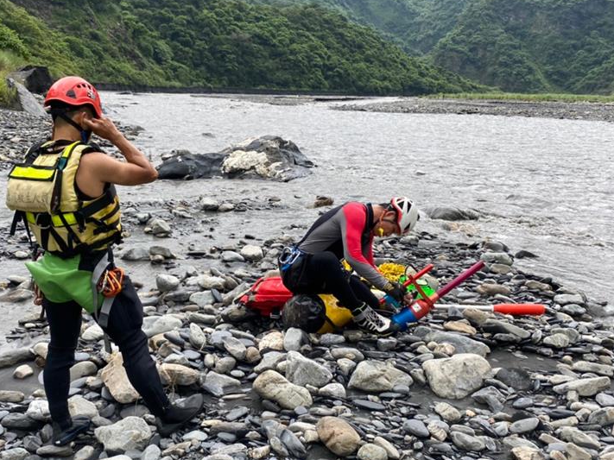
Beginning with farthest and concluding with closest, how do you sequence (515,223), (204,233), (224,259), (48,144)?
1. (515,223)
2. (204,233)
3. (224,259)
4. (48,144)

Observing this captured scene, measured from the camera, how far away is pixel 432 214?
13.8 m

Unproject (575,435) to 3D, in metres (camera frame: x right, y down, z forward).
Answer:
(2.22, 1.70, 4.66)

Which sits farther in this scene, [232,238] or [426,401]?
[232,238]

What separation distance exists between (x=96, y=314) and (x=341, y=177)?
1558 cm

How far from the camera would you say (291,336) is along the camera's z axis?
19.9ft

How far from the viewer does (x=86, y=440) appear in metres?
4.34

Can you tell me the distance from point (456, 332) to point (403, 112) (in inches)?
2268

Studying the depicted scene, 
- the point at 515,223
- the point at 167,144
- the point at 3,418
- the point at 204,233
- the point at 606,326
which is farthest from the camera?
the point at 167,144

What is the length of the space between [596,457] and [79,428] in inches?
163

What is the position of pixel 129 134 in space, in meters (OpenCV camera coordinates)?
(-9.37, -5.07, 27.97)

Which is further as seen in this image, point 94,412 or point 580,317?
point 580,317

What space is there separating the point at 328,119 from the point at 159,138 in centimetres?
2288

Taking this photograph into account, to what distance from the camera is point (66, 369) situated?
427 centimetres

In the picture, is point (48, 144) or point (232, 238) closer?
point (48, 144)

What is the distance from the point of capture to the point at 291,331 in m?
6.12

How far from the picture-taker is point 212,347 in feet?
19.4

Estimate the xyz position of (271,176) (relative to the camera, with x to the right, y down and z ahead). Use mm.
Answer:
(-1210, -1805, 18108)

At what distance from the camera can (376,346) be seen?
6219 millimetres

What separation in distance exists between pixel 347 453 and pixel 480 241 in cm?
824

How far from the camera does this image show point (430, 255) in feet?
33.7

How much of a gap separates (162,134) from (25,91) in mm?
8319

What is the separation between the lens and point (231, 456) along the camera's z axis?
4.10 metres
